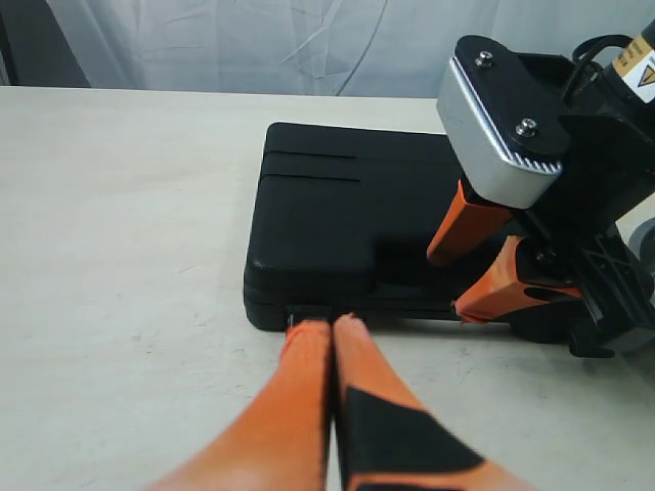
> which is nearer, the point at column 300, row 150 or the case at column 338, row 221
case at column 338, row 221
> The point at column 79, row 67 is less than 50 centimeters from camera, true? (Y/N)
N
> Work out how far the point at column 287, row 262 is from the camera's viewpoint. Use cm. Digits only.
32.4
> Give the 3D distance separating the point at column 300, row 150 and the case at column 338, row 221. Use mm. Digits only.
110
